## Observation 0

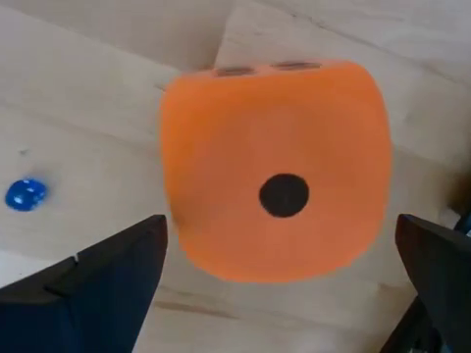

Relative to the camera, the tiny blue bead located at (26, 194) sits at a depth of 18.5 cm.
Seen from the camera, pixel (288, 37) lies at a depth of 16.2 cm.
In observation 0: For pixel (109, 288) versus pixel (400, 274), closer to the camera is pixel (109, 288).
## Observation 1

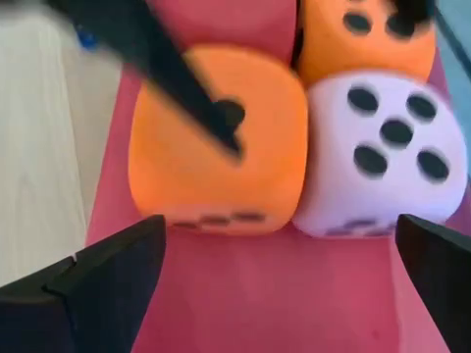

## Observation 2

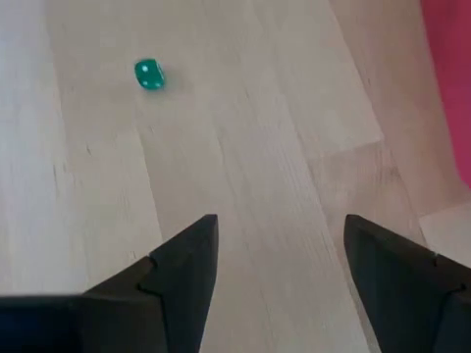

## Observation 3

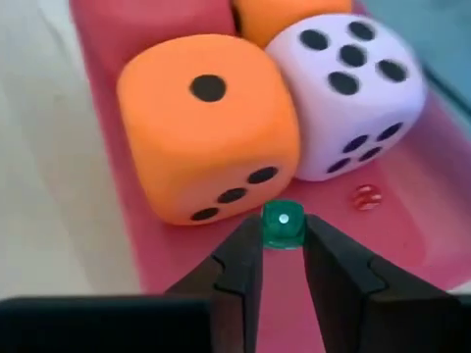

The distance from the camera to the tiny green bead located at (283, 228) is 10.0 cm.
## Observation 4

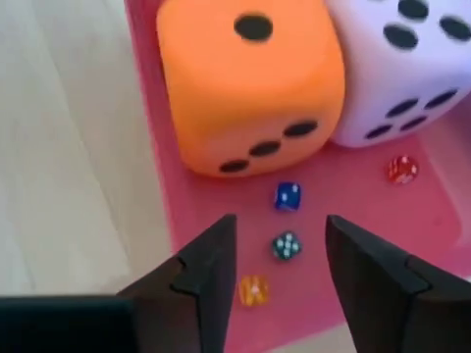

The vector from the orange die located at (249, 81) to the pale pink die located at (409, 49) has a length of 7.9 cm.
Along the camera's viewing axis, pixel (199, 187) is 19.3 cm out.
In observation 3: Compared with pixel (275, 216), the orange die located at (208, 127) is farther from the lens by 3.9 cm.
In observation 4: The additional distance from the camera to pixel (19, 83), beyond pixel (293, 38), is 7.8 cm.
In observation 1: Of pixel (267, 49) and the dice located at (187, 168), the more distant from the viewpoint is pixel (267, 49).
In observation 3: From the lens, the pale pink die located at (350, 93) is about 15.8 cm away.
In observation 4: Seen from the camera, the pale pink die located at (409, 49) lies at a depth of 14.1 cm.
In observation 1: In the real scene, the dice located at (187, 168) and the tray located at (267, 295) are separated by 10.4 cm, point to point.
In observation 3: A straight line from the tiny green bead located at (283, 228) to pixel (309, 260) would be 1.3 cm long.
